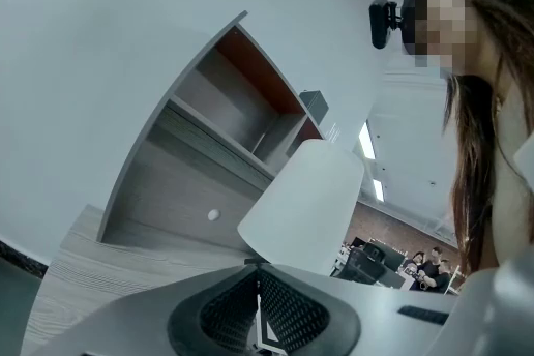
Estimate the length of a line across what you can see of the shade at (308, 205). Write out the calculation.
True size ≈ 12.0 cm
Edges: (267, 188), (349, 223)
Apparent size = √((349 - 267)² + (223 - 188)²) = 89 px
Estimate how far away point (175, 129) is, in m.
0.354
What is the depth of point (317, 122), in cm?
49.4
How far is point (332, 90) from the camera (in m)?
0.641
